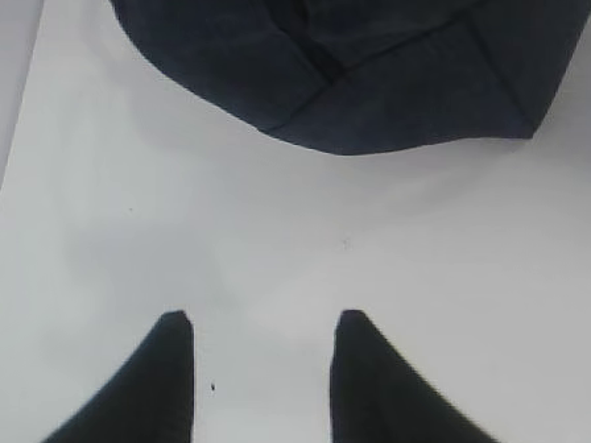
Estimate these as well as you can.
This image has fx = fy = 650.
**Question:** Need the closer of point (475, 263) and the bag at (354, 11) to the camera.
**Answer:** The bag at (354, 11)

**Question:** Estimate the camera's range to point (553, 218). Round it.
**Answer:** Approximately 29 cm

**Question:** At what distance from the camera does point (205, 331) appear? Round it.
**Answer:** Approximately 38 cm

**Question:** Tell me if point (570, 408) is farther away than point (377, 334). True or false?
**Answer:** True

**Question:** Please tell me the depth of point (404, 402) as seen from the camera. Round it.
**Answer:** Approximately 9 cm

